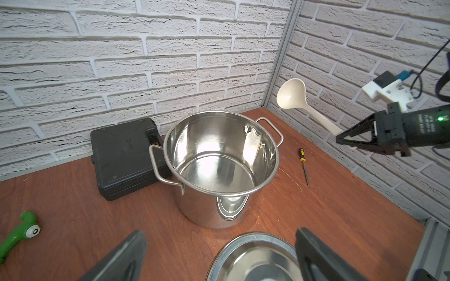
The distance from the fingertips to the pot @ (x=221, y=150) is 0.430m.
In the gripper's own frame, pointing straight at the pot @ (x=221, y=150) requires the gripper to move down.
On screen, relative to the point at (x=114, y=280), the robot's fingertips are higher.
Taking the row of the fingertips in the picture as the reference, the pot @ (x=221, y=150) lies above it.
